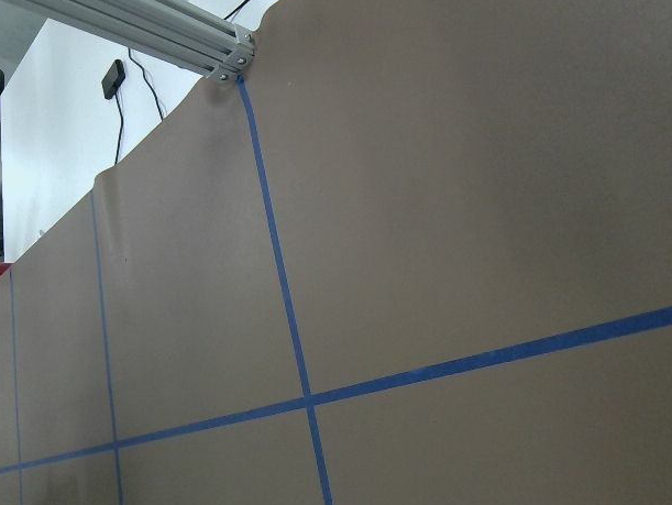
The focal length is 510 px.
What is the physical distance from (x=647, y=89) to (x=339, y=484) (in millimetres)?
385

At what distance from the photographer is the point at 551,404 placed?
33.5cm

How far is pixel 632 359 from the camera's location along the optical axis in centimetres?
30.5

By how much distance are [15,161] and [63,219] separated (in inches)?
27.18

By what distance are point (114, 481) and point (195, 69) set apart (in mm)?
569

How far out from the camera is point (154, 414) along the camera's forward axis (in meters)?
0.659

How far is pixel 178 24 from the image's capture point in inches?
19.64

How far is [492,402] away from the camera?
36.2cm

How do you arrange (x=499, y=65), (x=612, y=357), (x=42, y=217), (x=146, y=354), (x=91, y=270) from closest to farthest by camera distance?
(x=612, y=357) → (x=499, y=65) → (x=146, y=354) → (x=91, y=270) → (x=42, y=217)

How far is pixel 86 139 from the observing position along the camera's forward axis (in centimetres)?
109.4

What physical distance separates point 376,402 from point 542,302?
6.46 inches

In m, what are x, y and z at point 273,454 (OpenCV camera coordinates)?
(-0.062, 0.201, 0.507)

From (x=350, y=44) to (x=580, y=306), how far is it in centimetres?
30.5

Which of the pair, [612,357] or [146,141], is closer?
[612,357]

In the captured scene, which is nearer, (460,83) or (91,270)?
(460,83)

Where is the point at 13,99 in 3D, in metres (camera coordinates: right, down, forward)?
(-0.933, -0.443, 1.465)

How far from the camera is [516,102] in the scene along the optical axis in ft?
1.187

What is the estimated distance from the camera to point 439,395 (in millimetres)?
390

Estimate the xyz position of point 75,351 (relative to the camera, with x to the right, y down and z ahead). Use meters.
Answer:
(-0.423, 0.161, 0.829)

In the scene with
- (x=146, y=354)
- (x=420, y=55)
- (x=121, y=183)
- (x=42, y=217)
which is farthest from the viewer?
(x=42, y=217)

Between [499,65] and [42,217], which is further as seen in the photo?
[42,217]

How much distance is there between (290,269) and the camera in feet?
1.662

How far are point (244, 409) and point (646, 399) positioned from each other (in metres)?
0.378
